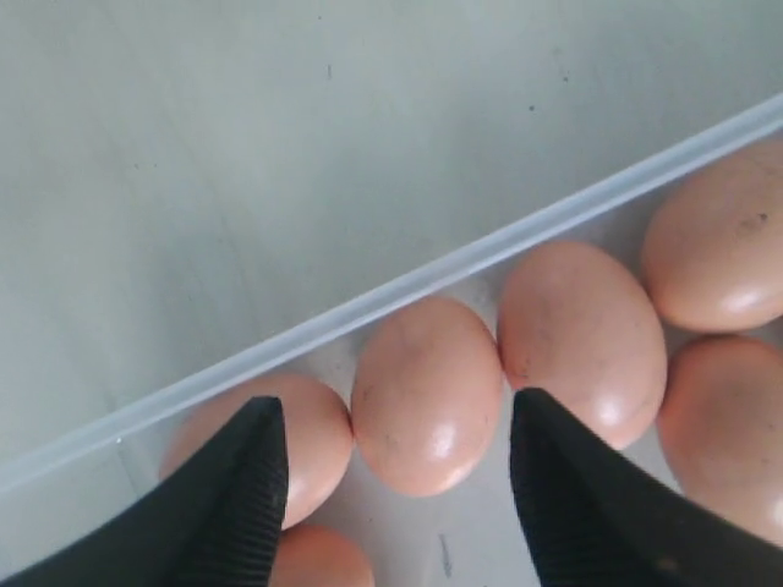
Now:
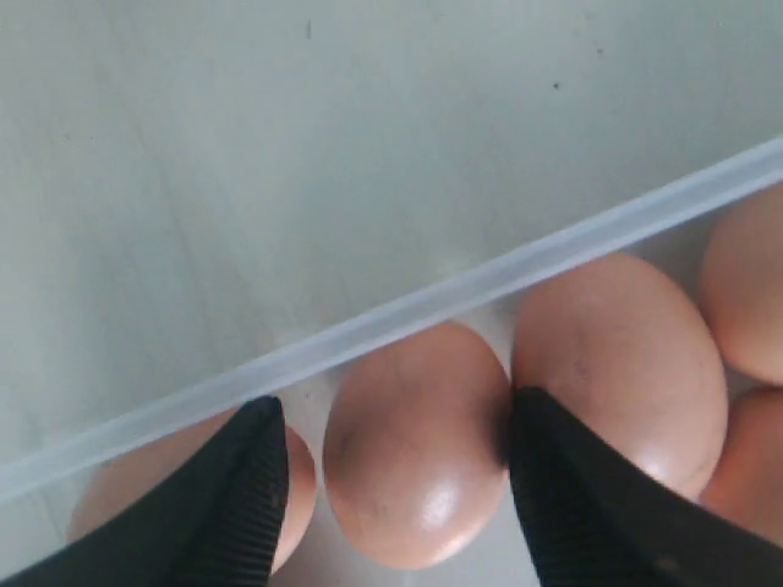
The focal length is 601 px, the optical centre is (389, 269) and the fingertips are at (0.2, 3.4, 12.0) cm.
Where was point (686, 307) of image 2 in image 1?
[629, 280]
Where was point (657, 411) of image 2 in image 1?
[607, 364]
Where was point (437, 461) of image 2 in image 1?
[438, 406]
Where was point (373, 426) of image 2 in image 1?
[387, 380]
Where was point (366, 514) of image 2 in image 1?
[381, 447]
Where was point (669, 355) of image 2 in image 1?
[615, 315]
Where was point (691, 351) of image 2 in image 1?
[634, 315]
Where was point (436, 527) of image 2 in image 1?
[439, 459]
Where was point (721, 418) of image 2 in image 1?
[661, 369]
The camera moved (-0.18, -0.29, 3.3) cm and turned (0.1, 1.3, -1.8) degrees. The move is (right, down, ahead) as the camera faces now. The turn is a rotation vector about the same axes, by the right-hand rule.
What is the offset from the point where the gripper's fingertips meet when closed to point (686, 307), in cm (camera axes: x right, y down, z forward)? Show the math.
Match in image 1: (629, 280)
Lens distortion: small
Corrected for the turn = (629, 280) rotated by (-0.1, -1.3, 1.8) degrees = (613, 288)
Parallax in x = 613 - 686 = -73 px
Pixels from centre = 613 - 389 = 224 px
Depth = (focal length * move right - pixels from centre * move ahead) / parallax = (601 * (-0.18) - 224 * 3.3) / (-73) = (-108.18 - 739.2) / (-73) = -847.38 / (-73) = 11.6 cm
Right of the camera = (x - centre x) * depth / focal length = (686 - 389) * 11.6 / 601 = 5.7 cm
Down from the camera = (y - centre y) * depth / focal length = (307 - 269) * 11.6 / 601 = 0.7 cm
From the fingertips = (right, down, depth) - fingertips = (5.7, 0.7, 11.6) - (0.2, 3.4, 12.0) = (5.5, -2.7, -0.4) cm
Is that point where the fingertips would close? no
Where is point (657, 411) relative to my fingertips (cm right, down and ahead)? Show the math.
Match in image 1: (607, 364)
Lens distortion: small
Corrected for the turn = (607, 364) rotated by (-0.1, -1.3, 1.8) degrees = (589, 371)
Parallax in x = 589 - 657 = -68 px
Pixels from centre = 589 - 389 = 200 px
Depth = (focal length * move right - pixels from centre * move ahead) / parallax = (601 * (-0.18) - 200 * 3.3) / (-68) = (-108.18 - 660) / (-68) = -768.18 / (-68) = 11.3 cm
Right of the camera = (x - centre x) * depth / focal length = (657 - 389) * 11.3 / 601 = 5.0 cm
Down from the camera = (y - centre y) * depth / focal length = (411 - 269) * 11.3 / 601 = 2.7 cm
From the fingertips = (right, down, depth) - fingertips = (5.0, 2.7, 11.3) - (0.2, 3.4, 12.0) = (4.8, -0.7, -0.7) cm
Is that point where the fingertips would close? maybe
